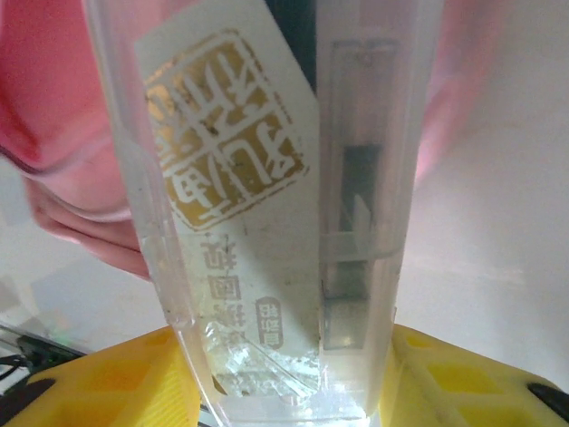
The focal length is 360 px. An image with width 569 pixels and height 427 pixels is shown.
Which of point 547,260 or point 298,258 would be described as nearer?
point 298,258

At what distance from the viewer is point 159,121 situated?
0.197ft

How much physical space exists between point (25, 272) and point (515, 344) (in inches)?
19.65

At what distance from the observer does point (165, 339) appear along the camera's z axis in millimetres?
81

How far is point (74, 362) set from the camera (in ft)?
0.233

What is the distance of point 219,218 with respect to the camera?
6.8cm

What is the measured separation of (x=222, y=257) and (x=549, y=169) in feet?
0.542

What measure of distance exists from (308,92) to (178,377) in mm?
62

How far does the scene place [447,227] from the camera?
7.56 inches

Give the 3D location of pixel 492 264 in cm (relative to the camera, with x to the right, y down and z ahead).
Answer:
(11.1, 2.7, 18.9)

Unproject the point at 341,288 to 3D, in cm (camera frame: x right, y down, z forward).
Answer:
(1.2, 1.6, 7.4)

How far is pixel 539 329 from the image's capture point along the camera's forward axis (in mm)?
190

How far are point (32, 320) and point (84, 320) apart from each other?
12.4cm

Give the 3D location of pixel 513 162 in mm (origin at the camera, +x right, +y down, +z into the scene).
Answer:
(109, -24, 168)

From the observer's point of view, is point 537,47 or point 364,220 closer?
point 364,220

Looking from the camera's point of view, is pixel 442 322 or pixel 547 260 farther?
pixel 442 322

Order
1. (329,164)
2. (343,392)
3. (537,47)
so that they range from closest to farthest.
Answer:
(329,164), (343,392), (537,47)

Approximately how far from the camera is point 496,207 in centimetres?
17.7

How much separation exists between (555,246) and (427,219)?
0.060 m

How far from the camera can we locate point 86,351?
430 millimetres

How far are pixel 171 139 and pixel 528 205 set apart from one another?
17.7cm

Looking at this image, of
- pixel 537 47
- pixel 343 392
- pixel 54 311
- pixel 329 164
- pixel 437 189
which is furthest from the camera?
pixel 54 311

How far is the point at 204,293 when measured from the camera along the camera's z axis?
0.075m
